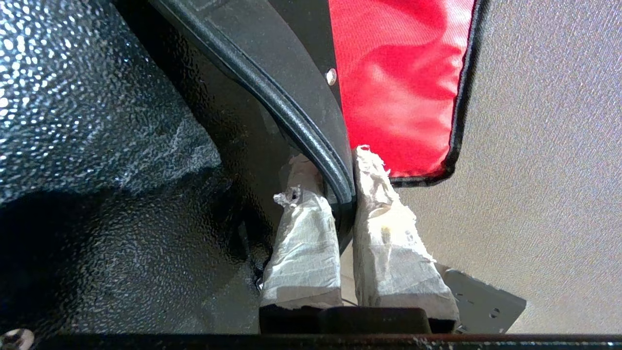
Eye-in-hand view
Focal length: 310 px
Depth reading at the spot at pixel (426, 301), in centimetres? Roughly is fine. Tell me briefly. About 7 centimeters from the camera.
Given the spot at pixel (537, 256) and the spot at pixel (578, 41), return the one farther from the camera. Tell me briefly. The spot at pixel (537, 256) is deeper.
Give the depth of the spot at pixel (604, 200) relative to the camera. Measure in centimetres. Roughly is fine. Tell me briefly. The depth is 25 centimeters.
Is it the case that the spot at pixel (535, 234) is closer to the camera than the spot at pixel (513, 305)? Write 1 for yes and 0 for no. 1
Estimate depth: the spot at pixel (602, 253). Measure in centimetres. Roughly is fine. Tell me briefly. I'd say 28 centimeters.
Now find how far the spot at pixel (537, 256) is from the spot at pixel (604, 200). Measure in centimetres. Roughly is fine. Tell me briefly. About 9 centimeters.
